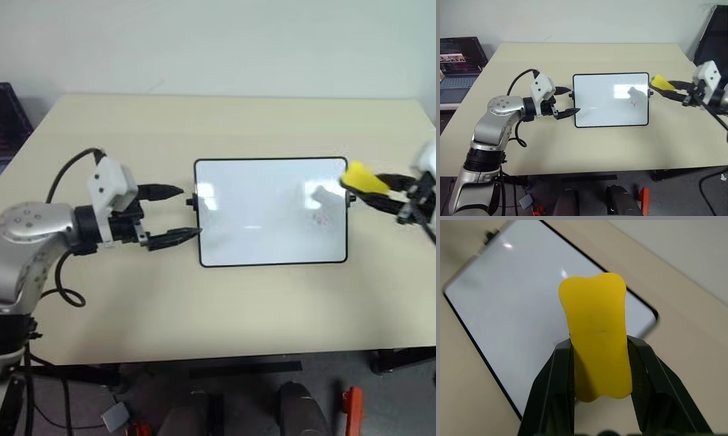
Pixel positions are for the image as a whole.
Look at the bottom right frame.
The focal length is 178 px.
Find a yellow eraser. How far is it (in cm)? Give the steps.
Pixel: (595, 337)
Edges: (590, 277), (603, 395)
Apparent size = sqrt((603 - 590)^2 + (395 - 277)^2) = 119 px
Real size: about 5.9 cm
Distance from the camera = focal length * real size / apparent size = 178 * 5.9 / 119 = 8.8 cm
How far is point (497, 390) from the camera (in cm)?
22.2
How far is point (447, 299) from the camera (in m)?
0.28
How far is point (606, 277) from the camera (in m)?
0.09
